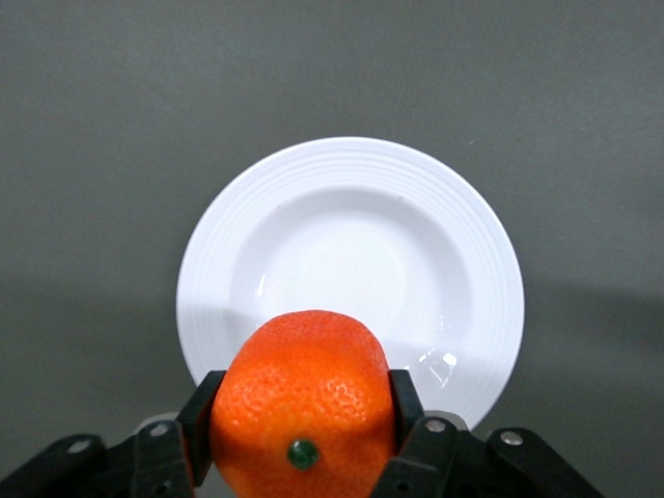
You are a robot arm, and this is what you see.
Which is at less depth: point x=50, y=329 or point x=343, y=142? Point x=343, y=142.
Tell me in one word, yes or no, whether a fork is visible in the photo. No
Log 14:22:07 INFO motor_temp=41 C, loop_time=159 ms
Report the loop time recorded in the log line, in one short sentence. The loop time recorded is 159 ms.
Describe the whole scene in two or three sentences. A black gripper holds a bright orange citrus fruit near the bottom of the view. Beyond the fruit, a round white dish with a wide rim sits on a plain grey surface.
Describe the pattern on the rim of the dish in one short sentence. The rim has fine concentric ridges running around it.
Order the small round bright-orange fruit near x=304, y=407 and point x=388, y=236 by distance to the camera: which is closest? The small round bright-orange fruit near x=304, y=407.
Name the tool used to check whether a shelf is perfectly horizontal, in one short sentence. A spirit level is used to check whether a shelf is horizontal.
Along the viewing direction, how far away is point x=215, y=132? 28.1 centimeters.
